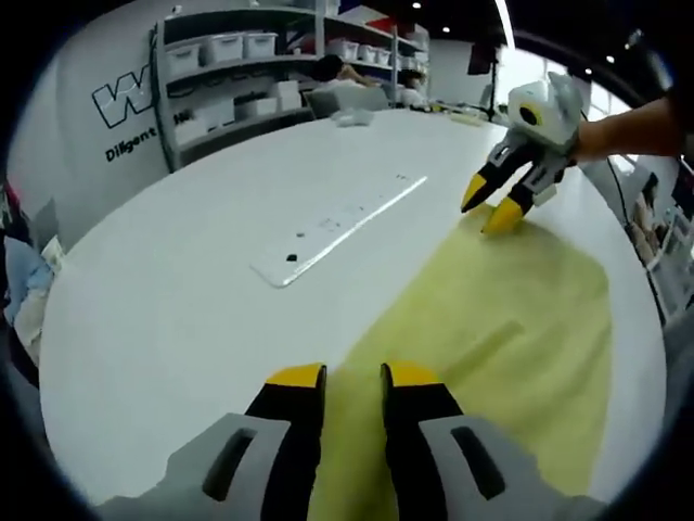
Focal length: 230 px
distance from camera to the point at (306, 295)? About 0.178 m.
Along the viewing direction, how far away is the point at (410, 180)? About 0.336 m.
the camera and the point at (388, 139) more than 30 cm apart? Yes.
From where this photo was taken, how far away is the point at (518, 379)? About 0.108 m.
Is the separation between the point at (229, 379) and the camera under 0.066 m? No.
